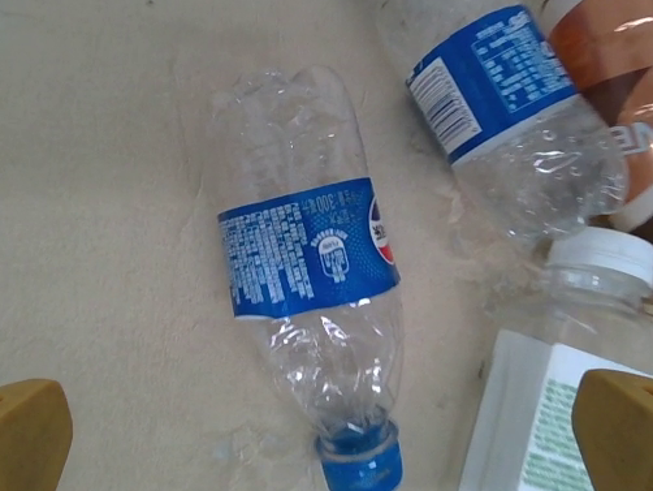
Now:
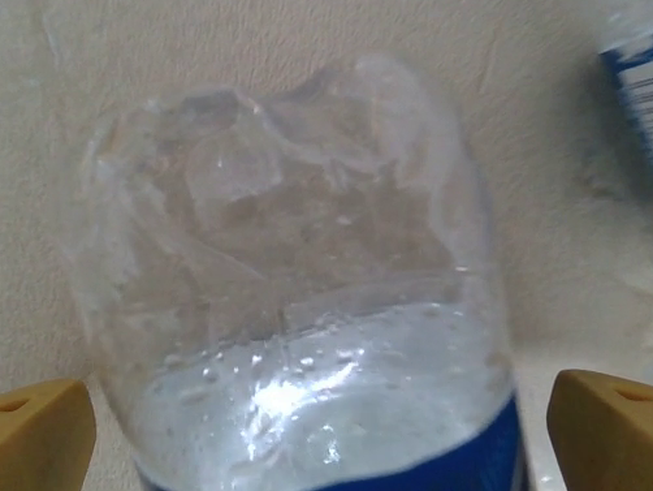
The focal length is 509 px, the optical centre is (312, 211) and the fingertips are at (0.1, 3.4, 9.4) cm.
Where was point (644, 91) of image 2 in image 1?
[417, 91]
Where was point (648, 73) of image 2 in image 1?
[416, 83]
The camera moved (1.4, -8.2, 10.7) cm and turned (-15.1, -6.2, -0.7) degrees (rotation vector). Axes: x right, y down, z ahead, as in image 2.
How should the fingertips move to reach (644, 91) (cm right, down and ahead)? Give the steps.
Same point in image 1: (417, 91)
Lens distortion: small
Without the rotation = (417, 91) rotated by (15.1, 6.2, 0.7) degrees = (494, -69)
Parallax in y = -69 − 91 = -160 px
Pixels from centre = -69 − 211 = -280 px
Depth = (focal length × move down − pixels from centre × move ahead) ÷ parallax = (509 × (-8.2) − (-280) × 10.7) ÷ (-160) = (-4173.8 − (-2996)) ÷ (-160) = -1177.8 ÷ (-160) = 7.4 cm
Right of the camera = (x − centre x) × depth ÷ focal length = (644 − 312) × 7.4 ÷ 509 = 4.8 cm
Down from the camera = (y − centre y) × depth ÷ focal length = (91 − 211) × 7.4 ÷ 509 = -1.7 cm
Offset = (right, down, depth) − fingertips = (4.8, -1.7, 7.4) − (0.1, 3.4, 9.4) = (4.7, -5.1, -2.0) cm
If I closed now, would that point be between the fingertips? no
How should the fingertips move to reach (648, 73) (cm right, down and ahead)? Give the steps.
Same point in image 1: (416, 83)
Lens distortion: small
Without the rotation = (416, 83) rotated by (15.1, 6.2, 0.7) degrees = (493, -79)
Parallax in x = 493 − 648 = -155 px
Pixels from centre = 493 − 312 = 181 px
Depth = (focal length × move right − pixels from centre × move ahead) ÷ parallax = (509 × 1.4 − 181 × 10.7) ÷ (-155) = (712.6 − 1936.7) ÷ (-155) = -1224.1 ÷ (-155) = 7.9 cm
Right of the camera = (x − centre x) × depth ÷ focal length = (648 − 312) × 7.9 ÷ 509 = 5.2 cm
Down from the camera = (y − centre y) × depth ÷ focal length = (73 − 211) × 7.9 ÷ 509 = -2.1 cm
Offset = (right, down, depth) − fingertips = (5.2, -2.1, 7.9) − (0.1, 3.4, 9.4) = (5.1, -5.5, -1.5) cm
If I closed now, would that point be between the fingertips? no
